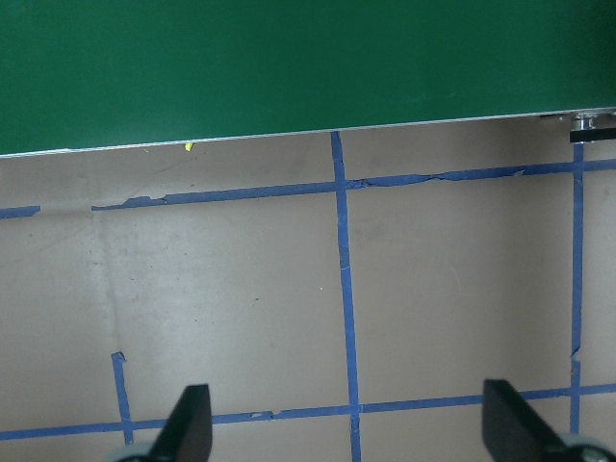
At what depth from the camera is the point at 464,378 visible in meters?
0.477

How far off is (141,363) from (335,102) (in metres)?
0.335

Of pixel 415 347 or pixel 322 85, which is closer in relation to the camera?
pixel 322 85

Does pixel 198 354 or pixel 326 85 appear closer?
pixel 326 85

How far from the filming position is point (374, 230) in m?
0.453

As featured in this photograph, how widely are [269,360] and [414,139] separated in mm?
273

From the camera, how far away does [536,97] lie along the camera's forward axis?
36.4 centimetres

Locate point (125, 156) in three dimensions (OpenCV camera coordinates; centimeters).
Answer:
(-18.4, -7.3, 44.0)

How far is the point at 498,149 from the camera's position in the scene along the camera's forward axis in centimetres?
44.2

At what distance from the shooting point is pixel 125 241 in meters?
0.453

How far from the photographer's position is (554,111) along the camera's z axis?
36.6cm

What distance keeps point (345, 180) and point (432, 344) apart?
0.197 m

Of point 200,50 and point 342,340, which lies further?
point 342,340

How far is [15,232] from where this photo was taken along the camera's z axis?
450 mm

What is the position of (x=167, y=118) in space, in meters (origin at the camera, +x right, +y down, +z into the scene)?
(-0.117, -0.091, 0.363)

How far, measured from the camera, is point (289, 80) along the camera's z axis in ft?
1.181

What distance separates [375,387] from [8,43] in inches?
18.19

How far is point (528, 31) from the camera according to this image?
14.09 inches

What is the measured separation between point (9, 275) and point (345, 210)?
0.352 meters

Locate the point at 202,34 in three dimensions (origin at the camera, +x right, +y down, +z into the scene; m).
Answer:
(-0.087, -0.157, 0.355)

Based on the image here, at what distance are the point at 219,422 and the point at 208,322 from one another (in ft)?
0.370
